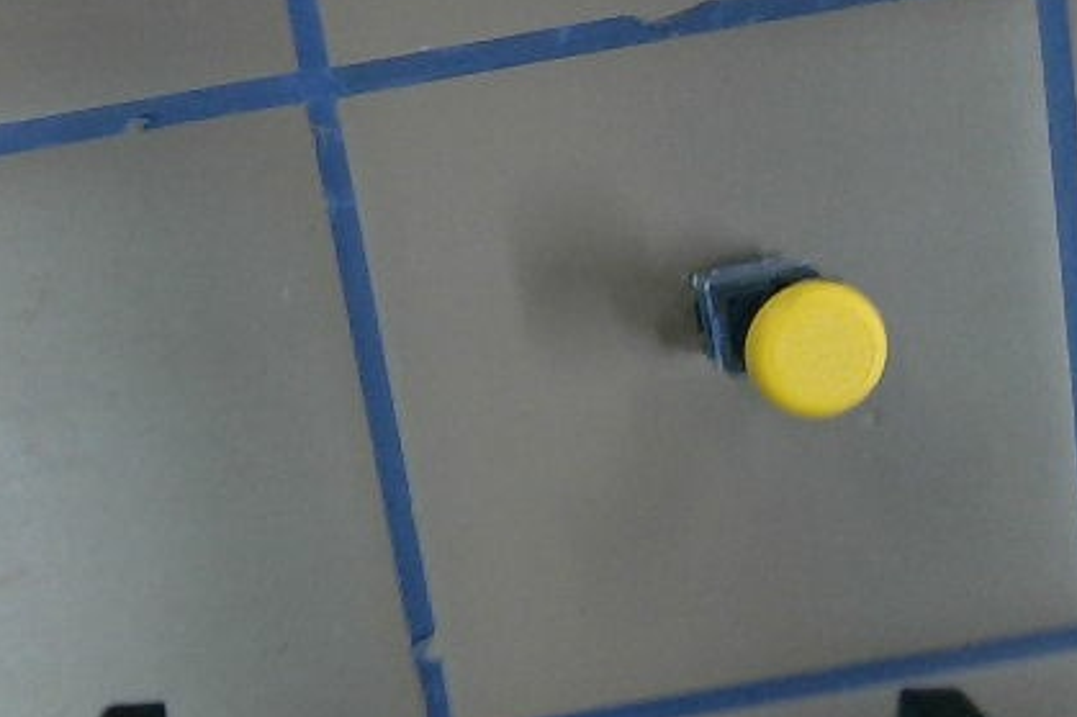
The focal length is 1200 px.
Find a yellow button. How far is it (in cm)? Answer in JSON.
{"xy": [818, 343], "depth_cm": 32.8}
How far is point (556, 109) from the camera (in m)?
0.391
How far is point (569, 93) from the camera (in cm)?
39.0
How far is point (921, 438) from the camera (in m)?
0.412
